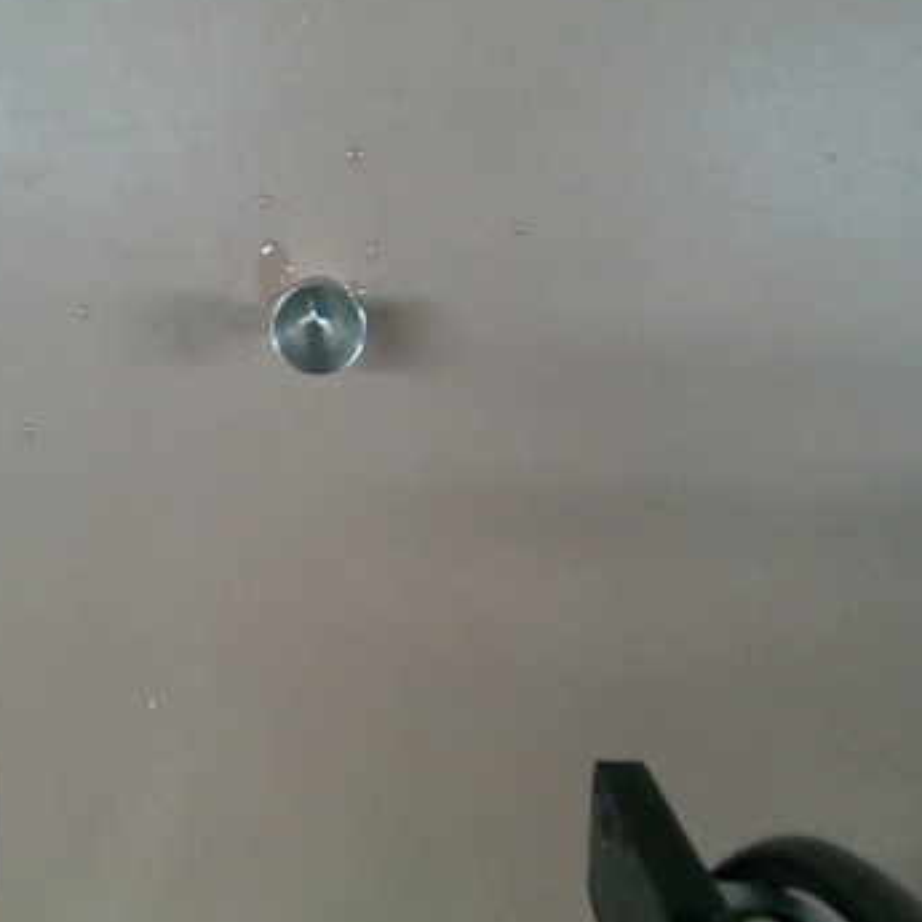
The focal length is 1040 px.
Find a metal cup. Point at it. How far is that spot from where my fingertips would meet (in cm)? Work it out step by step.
Where the fingertips would meet: pixel (287, 811), depth ≈ 16.4 cm
Metal cup: pixel (319, 327), depth ≈ 53.4 cm
Forward = object depth - fingertip depth = 53.4 - 16.4 = 37.0 cm
Right of the fingertips ≈ -0.7 cm
Down from the fingertips ≈ -11.0 cm
Total distance = sqrt(forward^2 + right^2 + down^2) = sqrt(37.0^2 + (-0.7)^2 + (-11.0)^2) = 38.6 cm
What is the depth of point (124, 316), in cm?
64.1
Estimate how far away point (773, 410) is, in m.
0.669
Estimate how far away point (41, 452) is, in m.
0.656
